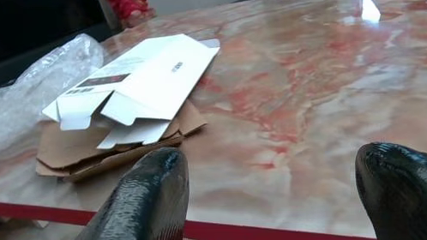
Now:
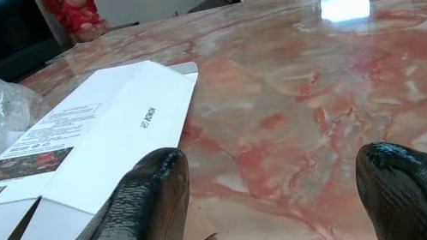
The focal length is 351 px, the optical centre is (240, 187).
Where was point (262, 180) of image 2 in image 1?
[242, 105]
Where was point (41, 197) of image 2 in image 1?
[114, 90]
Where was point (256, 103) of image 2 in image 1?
[254, 66]
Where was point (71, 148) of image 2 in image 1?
[129, 74]
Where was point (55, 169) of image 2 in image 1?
[120, 81]
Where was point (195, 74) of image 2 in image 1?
[217, 48]
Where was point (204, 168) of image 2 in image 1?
[209, 100]
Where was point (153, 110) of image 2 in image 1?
[181, 63]
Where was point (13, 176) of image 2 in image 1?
[97, 84]
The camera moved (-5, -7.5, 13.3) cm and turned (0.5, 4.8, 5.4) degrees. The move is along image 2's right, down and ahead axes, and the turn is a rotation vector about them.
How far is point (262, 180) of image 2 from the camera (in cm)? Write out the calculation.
Match in image 1: (242, 105)
Lens distortion: small
Corrected for the turn = (242, 105) rotated by (-0.5, -4.8, -5.4) degrees = (205, 109)
Shift in y = 109 - 180 = -71 px
Pixels from centre = 109 - 187 = -78 px
Depth = (focal length · move down - pixels from centre · move ahead) / shift = (351 · (-7.5) - (-78) · 13.3) / (-71) = (-2632.5 - (-1037.4)) / (-71) = -1595.1 / (-71) = 22.5 cm
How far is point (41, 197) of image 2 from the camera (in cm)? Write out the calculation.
Match in image 1: (114, 90)
Lens distortion: small
Corrected for the turn = (114, 90) rotated by (-0.5, -4.8, -5.4) degrees = (71, 104)
Shift in y = 104 - 197 = -93 px
Pixels from centre = 104 - 187 = -83 px
Depth = (focal length · move down - pixels from centre · move ahead) / shift = (351 · (-7.5) - (-83) · 13.3) / (-93) = (-2632.5 - (-1103.9)) / (-93) = -1528.6 / (-93) = 16.4 cm
